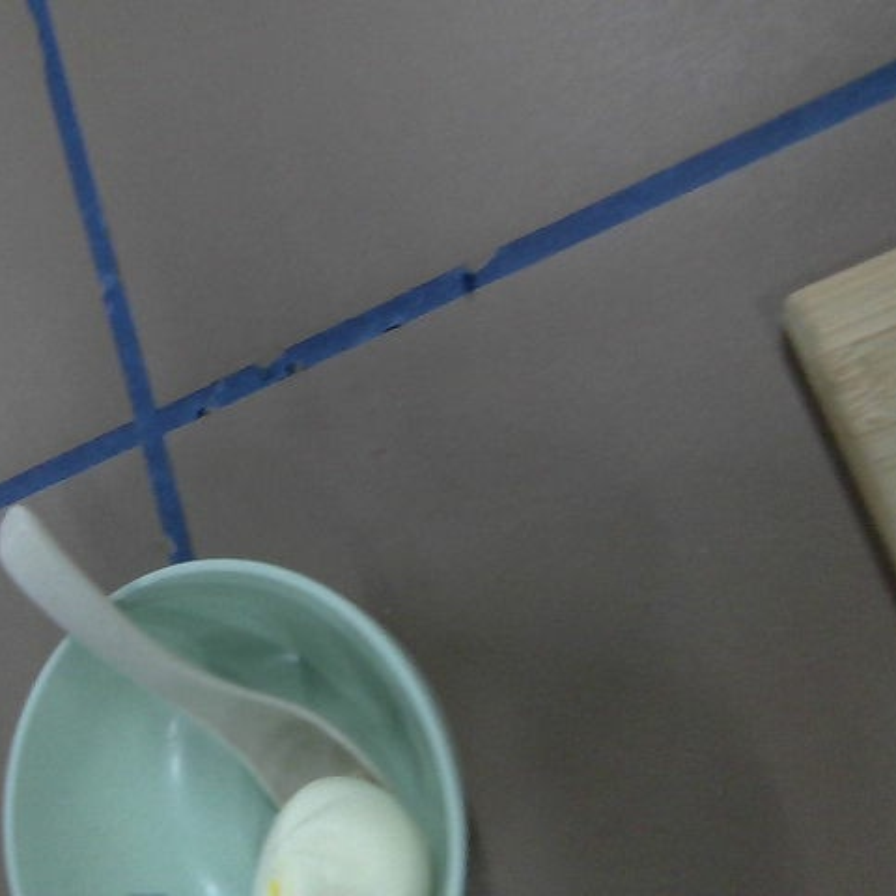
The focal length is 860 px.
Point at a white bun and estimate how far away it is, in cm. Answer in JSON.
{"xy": [344, 842], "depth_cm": 24.0}
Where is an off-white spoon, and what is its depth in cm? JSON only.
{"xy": [105, 620], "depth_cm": 24.2}
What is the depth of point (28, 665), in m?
0.33
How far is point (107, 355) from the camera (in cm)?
33.1
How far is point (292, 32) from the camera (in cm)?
32.0
